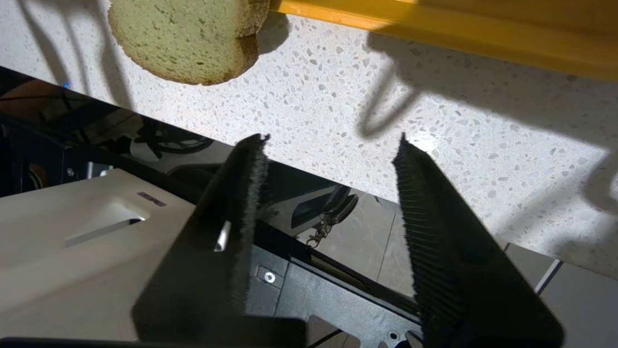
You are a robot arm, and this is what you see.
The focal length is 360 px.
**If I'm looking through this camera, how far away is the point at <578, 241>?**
18.4 centimeters or so.

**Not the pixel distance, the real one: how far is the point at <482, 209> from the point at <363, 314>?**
I'd say 17.8 centimeters.

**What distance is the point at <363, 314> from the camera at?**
Approximately 33.1 centimeters.

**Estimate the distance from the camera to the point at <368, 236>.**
The camera is 122.7 centimeters from the point at <368, 236>.

